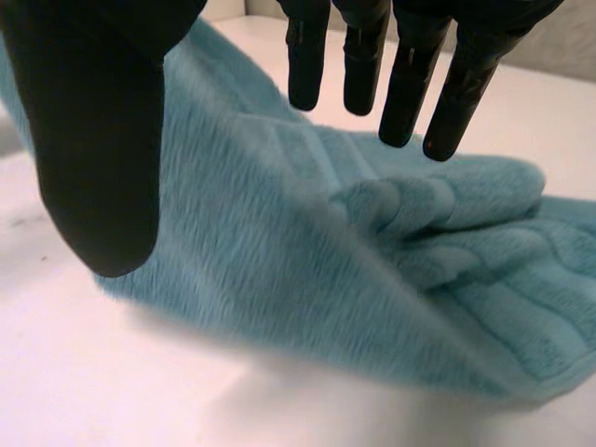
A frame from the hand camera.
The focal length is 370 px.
**Question:** Of the spot at column 547, row 87 and the spot at column 586, row 140, which lies nearer to the camera?
[A] the spot at column 586, row 140 [B] the spot at column 547, row 87
**Answer:** [A] the spot at column 586, row 140

**Question:** Estimate the true distance between the spot at column 584, row 120 and the spot at column 547, row 87.
[A] 1.3 cm [B] 2.5 cm [C] 4.9 cm [D] 9.5 cm
**Answer:** [D] 9.5 cm

**Question:** Tell me how far into the scene the spot at column 495, row 91 sits, measured from the camera.
[A] 53.5 cm [B] 113.4 cm [C] 240.5 cm
**Answer:** [A] 53.5 cm

